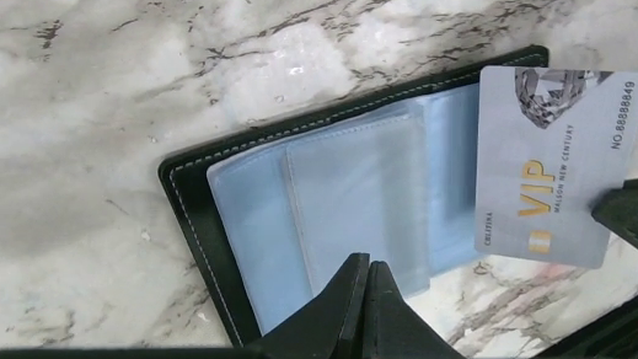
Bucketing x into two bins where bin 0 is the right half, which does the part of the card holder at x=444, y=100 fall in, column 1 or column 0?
column 0
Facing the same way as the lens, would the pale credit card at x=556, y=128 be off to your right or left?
right
